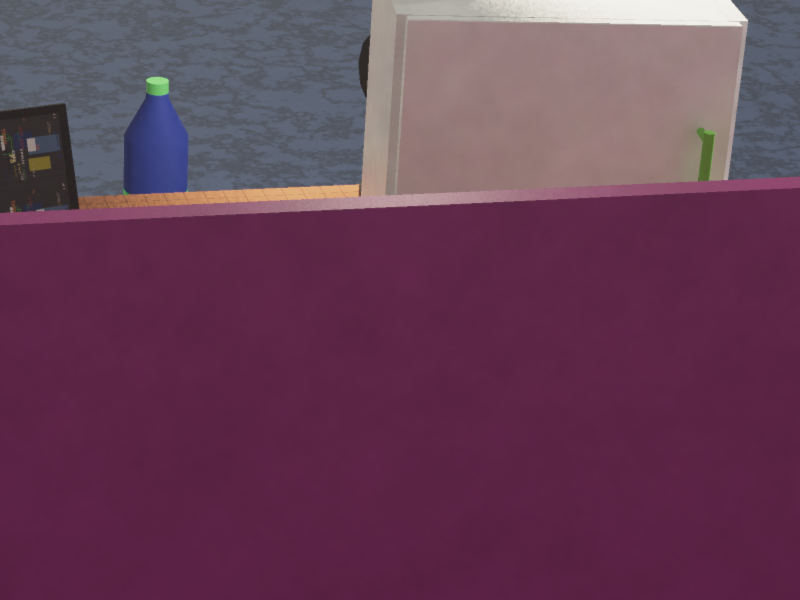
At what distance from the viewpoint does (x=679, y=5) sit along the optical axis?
2248 millimetres

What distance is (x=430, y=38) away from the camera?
2163mm

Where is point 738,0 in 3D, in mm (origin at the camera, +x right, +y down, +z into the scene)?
(956, -846, 6577)

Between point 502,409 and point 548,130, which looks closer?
point 502,409

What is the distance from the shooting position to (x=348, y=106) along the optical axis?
218.87 inches

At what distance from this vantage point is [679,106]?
2225 mm

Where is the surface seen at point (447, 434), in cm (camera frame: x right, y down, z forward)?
(3.2, 9.2, 159.4)

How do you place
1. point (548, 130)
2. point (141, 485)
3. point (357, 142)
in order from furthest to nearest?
point (357, 142), point (548, 130), point (141, 485)

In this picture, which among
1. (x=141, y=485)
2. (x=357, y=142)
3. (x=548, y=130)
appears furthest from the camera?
(x=357, y=142)

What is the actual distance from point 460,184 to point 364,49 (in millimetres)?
312

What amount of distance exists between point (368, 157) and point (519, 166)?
0.20m

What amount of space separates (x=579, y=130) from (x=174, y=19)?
3.99 meters

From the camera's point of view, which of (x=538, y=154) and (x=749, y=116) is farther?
(x=749, y=116)

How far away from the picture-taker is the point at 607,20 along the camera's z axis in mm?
2189

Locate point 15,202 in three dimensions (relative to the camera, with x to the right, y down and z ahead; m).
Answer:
(-0.366, -0.093, 2.215)

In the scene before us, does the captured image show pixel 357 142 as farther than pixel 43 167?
Yes

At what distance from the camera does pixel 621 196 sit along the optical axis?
155.3 cm

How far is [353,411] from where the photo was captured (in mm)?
1566

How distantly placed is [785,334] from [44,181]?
86.2 centimetres

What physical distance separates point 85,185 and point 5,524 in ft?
11.52

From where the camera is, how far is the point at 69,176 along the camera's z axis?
88.22 inches

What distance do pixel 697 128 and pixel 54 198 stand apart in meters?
0.62

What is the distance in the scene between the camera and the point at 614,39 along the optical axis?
2188 mm
